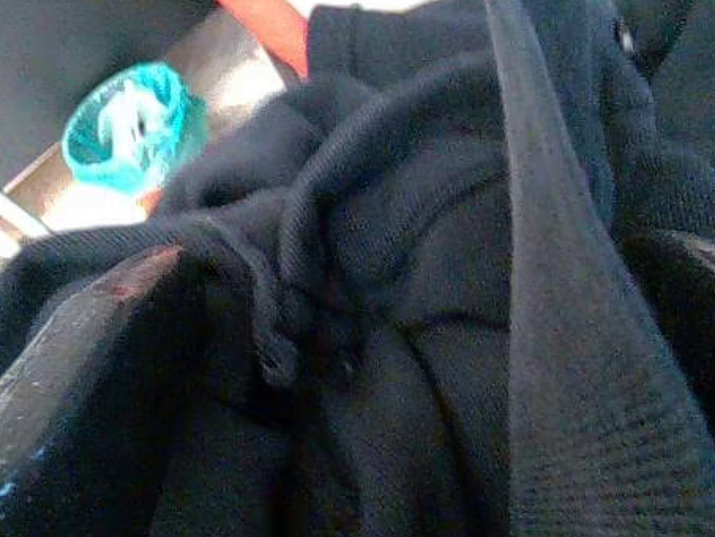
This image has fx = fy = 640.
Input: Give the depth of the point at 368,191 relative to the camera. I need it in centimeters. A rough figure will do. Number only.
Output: 11
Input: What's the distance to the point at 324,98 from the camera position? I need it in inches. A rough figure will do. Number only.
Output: 5
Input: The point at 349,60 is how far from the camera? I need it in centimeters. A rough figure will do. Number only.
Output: 15
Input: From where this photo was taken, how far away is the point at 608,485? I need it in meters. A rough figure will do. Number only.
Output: 0.07
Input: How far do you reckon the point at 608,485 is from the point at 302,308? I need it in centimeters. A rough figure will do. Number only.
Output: 5
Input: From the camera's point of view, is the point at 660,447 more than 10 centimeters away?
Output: no
